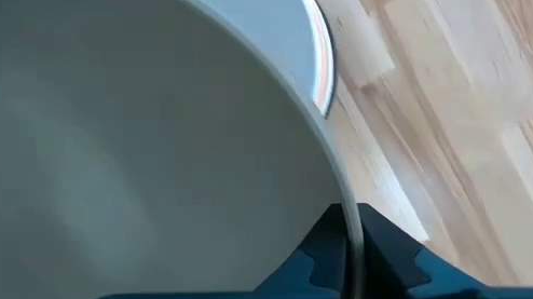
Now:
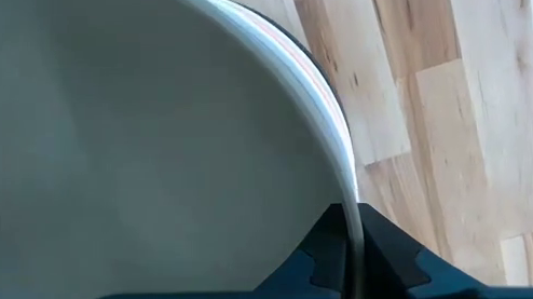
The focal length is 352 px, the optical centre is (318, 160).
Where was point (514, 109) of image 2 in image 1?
[471, 13]
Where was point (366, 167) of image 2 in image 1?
[362, 89]
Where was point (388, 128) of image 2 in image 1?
[373, 54]
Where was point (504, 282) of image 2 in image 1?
[517, 177]
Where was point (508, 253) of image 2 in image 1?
[511, 145]
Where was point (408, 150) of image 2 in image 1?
[392, 67]
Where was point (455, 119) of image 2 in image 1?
[425, 33]
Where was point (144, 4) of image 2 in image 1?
out of view
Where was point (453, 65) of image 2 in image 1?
out of view
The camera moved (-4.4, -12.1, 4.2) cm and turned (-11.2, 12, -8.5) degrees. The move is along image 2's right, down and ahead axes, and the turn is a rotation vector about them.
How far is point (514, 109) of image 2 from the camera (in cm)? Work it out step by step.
In image 1: (471, 13)
Lens distortion: small
With the camera's turn undone = (471, 13) rotated by (11.2, -12, 8.5) degrees = (425, -40)
Parallax in y = -40 − 109 = -149 px
Pixels from centre = -40 − 160 = -200 px
Depth = (focal length × move down − pixels from centre × move ahead) / parallax = (352 × (-12.1) − (-200) × 4.2) / (-149) = (-4259.2 − (-840)) / (-149) = -3419.2 / (-149) = 22.9 cm
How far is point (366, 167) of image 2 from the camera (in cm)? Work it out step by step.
In image 1: (362, 89)
Lens distortion: small
With the camera's turn undone = (362, 89) rotated by (11.2, -12, 8.5) degrees = (304, 17)
Parallax in y = 17 − 167 = -150 px
Pixels from centre = 17 − 160 = -143 px
Depth = (focal length × move down − pixels from centre × move ahead) / parallax = (352 × (-12.1) − (-143) × 4.2) / (-150) = (-4259.2 − (-600.6)) / (-150) = -3658.6 / (-150) = 24.4 cm
